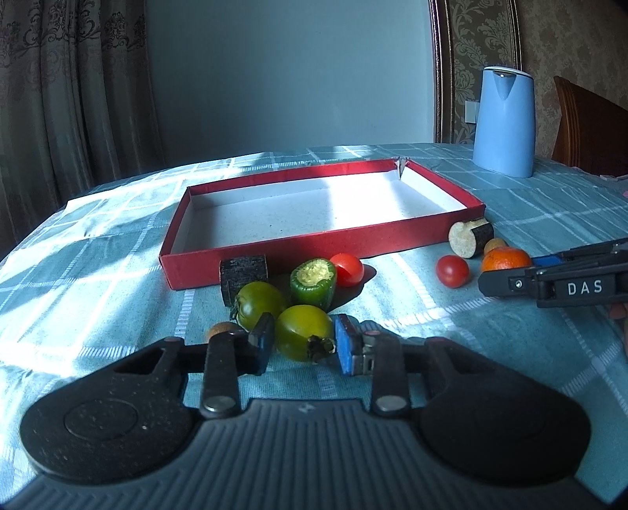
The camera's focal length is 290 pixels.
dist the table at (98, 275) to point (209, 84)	44 in.
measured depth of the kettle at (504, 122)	18 in.
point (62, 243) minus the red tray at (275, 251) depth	4 in.
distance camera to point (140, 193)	19 in.
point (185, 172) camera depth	23 in.
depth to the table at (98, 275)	10 in.
